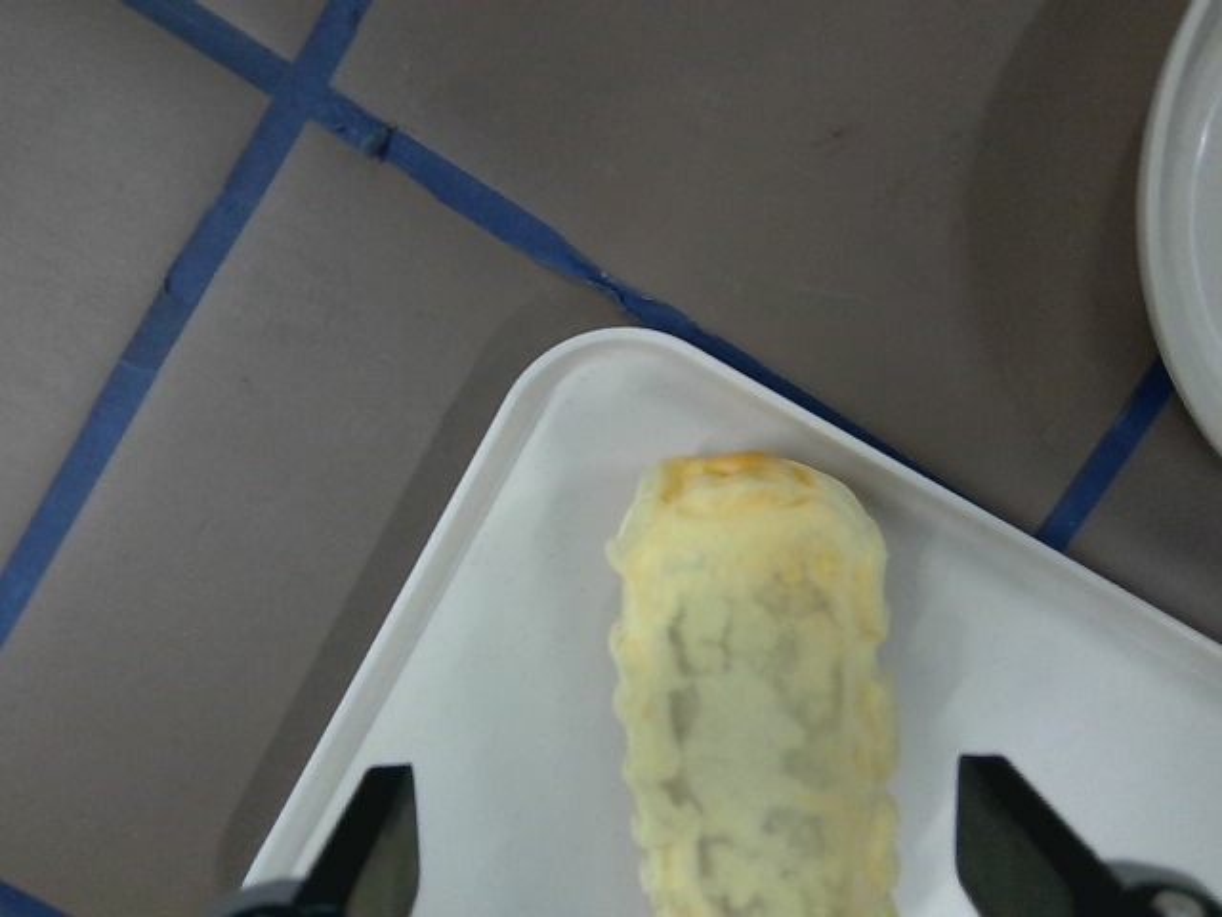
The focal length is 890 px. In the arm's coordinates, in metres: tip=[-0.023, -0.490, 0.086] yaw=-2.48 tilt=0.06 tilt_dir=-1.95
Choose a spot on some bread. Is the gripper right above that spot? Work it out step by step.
Bread: at (753, 696)
Going straight down, the gripper lands at: (655, 686)
Offset right in the image ≈ 0.022 m
Offset up in the image ≈ -0.002 m
Image right, in the arm's axes = (cos(yaw), sin(yaw)) = (cos(-2.48), sin(-2.48)) = (-0.789, -0.614)
Image up, in the arm's axes = (-sin(yaw), cos(yaw)) = (0.614, -0.789)
Move = offset right × image right + offset up × image up = 0.022 × (-0.789, -0.614) + (-0.002) × (0.614, -0.789) = (-0.019, -0.012) m
New position = tip + move = (-0.023, -0.490) + (-0.019, -0.012) = (-0.042, -0.502) m
Length of the move = √((-0.019)² + (-0.012)²) = 0.022 m
Lined up (within 0.02 m)? 0.022 ≥ 0.02, so no
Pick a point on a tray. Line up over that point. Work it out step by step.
Tray: at (1020, 658)
Going straight down, the gripper lands at: (655, 686)
Offset right in the image ≈ 0.108 m
Offset up in the image ≈ -0.009 m (measured in the arm's xy plane; from this camera angle, the point appears above the landing spot)
Image right, in the arm's axes = (cos(yaw), sin(yaw)) = (cos(-2.48), sin(-2.48)) = (-0.789, -0.614)
Image up, in the arm's axes = (-sin(yaw), cos(yaw)) = (0.614, -0.789)
Move = offset right × image right + offset up × image up = 0.108 × (-0.789, -0.614) + (-0.009) × (0.614, -0.789) = (-0.091, -0.059) m
New position = tip + move = (-0.023, -0.490) + (-0.091, -0.059) = (-0.114, -0.549) m
Length of the move = √((-0.091)² + (-0.059)²) = 0.108 m
Lined up already (within 0.02 m)? 0.108 ≥ 0.02, so no
